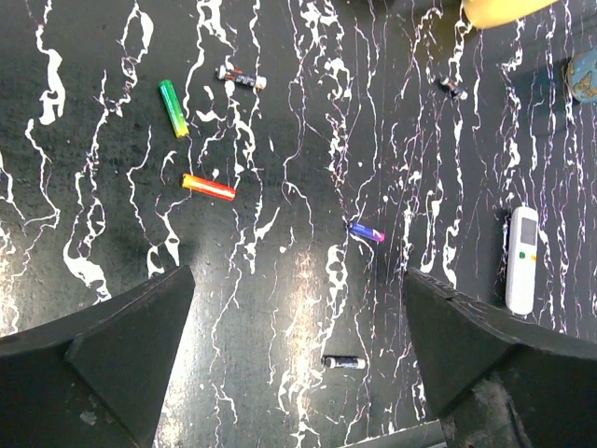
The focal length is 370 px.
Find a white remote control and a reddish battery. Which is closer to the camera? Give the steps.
White remote control: at (525, 218), depth ≈ 49.5 cm
Reddish battery: at (191, 182), depth ≈ 28.6 cm
Depths: 28.6 < 49.5
Closer to the camera: reddish battery
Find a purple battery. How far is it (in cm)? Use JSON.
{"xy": [355, 228], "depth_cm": 36.7}
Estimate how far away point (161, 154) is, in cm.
28.5
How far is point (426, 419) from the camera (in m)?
0.42
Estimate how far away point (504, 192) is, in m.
0.51
